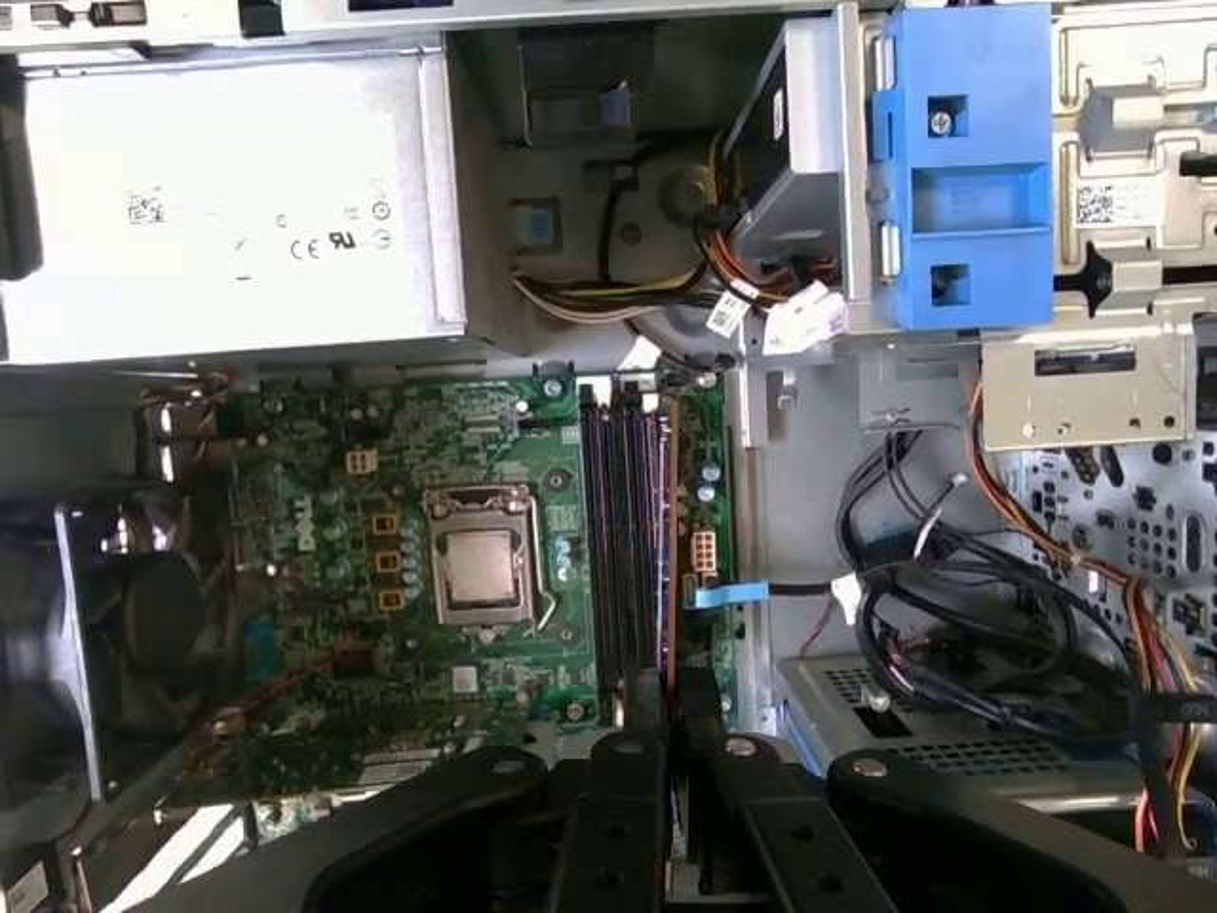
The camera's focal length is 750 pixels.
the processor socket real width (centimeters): 5
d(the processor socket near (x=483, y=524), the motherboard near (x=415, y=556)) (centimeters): 4
